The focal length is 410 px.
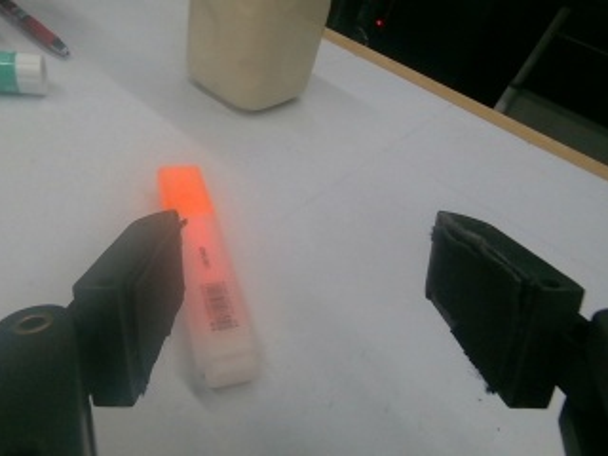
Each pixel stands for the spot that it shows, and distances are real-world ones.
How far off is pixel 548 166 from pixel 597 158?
139.3cm

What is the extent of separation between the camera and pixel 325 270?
8.44 inches

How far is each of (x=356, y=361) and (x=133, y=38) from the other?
334mm

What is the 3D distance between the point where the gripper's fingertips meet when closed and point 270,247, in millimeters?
104

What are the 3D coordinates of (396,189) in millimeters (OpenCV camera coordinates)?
(62, -27, 287)

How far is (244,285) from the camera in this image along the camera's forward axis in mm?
193

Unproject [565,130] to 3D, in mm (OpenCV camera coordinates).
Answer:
(909, -342, 1505)

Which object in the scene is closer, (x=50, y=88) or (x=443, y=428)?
(x=443, y=428)

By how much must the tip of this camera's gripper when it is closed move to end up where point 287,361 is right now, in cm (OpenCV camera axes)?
(-0.7, 4.9, 5.8)

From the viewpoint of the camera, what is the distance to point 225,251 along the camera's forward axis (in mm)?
188

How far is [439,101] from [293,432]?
364 mm

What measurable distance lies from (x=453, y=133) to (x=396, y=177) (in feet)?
0.372

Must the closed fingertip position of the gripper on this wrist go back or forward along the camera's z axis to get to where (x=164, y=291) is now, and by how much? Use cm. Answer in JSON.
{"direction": "back", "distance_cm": 3.1}

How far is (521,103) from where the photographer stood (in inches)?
60.44

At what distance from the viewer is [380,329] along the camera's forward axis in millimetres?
196

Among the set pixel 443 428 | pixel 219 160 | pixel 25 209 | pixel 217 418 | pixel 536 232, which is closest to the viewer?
pixel 217 418

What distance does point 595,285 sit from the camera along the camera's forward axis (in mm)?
266

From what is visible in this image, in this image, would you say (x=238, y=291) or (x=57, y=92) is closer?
(x=238, y=291)

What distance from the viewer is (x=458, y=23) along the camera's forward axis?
1.552 metres

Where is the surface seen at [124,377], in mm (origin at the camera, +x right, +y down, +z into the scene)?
(-31, 26, 68)

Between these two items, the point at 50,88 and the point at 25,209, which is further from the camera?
the point at 50,88

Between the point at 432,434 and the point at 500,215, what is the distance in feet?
0.592

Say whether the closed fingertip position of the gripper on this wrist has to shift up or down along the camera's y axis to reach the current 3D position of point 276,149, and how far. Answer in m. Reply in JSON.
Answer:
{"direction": "up", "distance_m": 0.061}

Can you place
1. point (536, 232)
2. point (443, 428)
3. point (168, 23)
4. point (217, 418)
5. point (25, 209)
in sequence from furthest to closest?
point (168, 23) → point (536, 232) → point (25, 209) → point (443, 428) → point (217, 418)

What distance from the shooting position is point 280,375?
0.544 ft

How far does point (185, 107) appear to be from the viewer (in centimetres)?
29.4

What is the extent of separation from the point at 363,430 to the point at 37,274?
0.486 feet
